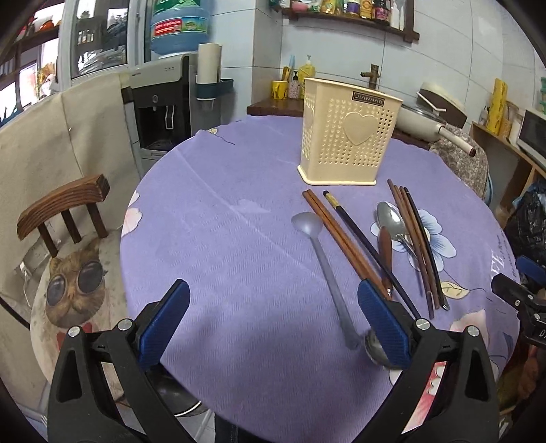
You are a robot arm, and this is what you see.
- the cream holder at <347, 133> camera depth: 0.260 m
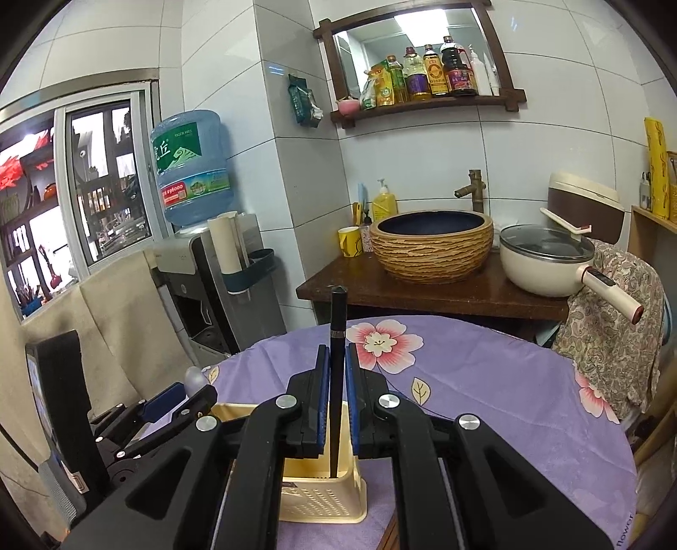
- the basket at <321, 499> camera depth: 0.152 m
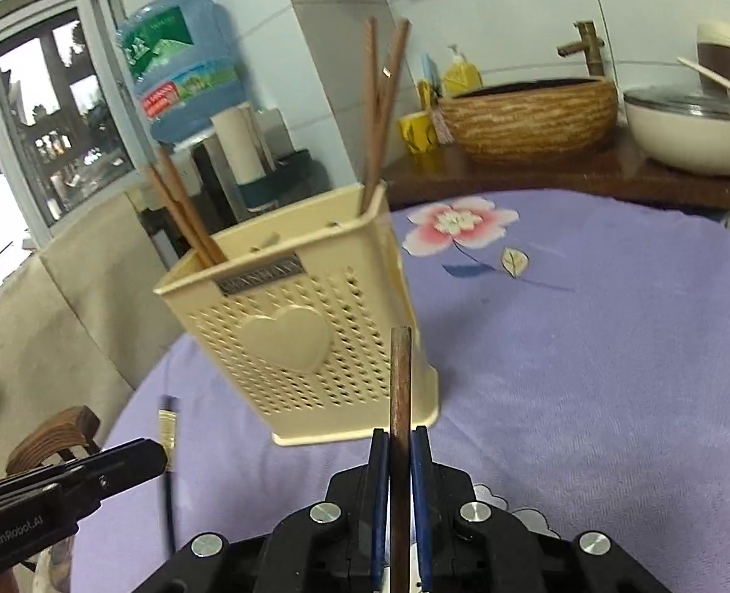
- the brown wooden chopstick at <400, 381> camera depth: 0.129 m
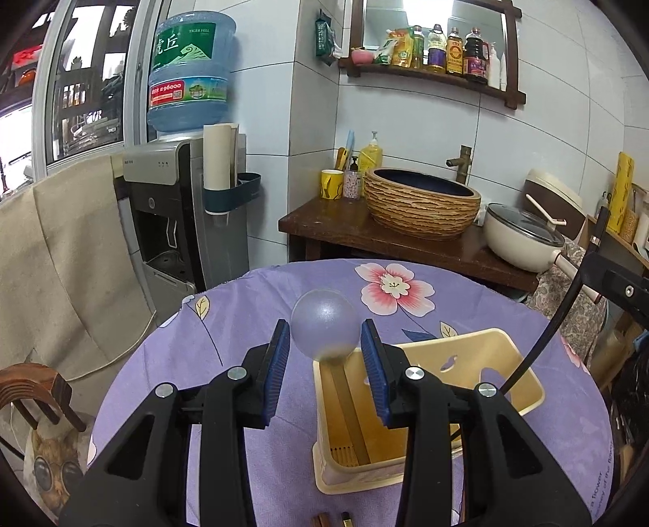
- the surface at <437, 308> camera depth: 0.403 m
